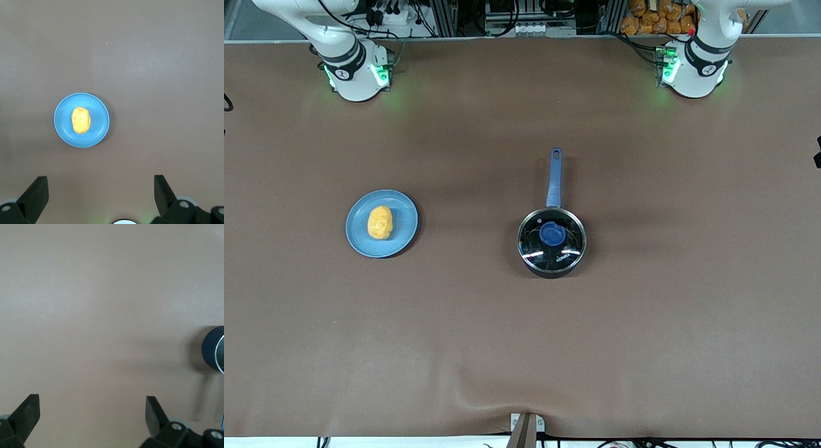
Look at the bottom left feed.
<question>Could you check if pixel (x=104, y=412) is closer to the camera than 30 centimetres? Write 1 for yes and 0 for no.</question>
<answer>0</answer>
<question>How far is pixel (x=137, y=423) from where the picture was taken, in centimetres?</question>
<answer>66.7 centimetres or so.</answer>
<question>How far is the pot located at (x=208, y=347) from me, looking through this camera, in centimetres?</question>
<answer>I'd estimate 60.2 centimetres.</answer>
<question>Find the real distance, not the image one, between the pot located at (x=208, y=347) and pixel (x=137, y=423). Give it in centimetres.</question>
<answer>About 36.7 centimetres, straight-line.</answer>
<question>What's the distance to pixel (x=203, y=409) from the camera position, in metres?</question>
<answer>Roughly 0.675 metres.</answer>
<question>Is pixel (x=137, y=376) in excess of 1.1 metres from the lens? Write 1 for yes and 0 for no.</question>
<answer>0</answer>
